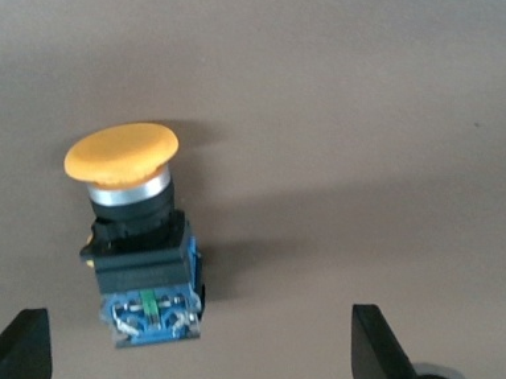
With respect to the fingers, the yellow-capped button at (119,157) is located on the left.
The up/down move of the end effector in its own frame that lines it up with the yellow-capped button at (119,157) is 2.0 in up.
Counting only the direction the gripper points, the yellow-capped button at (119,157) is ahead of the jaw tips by 0.3 in.
